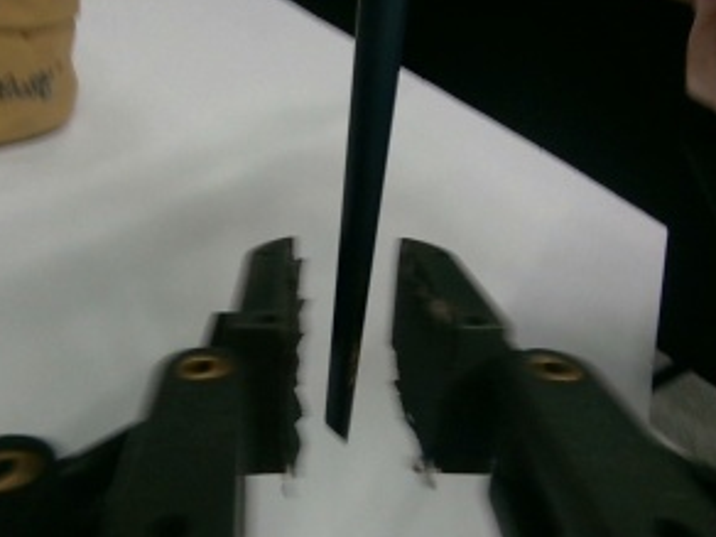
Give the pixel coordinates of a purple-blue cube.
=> I don't see the purple-blue cube anywhere in the frame.
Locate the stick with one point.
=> 366,194
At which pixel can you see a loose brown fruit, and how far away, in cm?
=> I can't find the loose brown fruit in this picture.
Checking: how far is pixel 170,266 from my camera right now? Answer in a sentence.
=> The depth is 22.9cm.
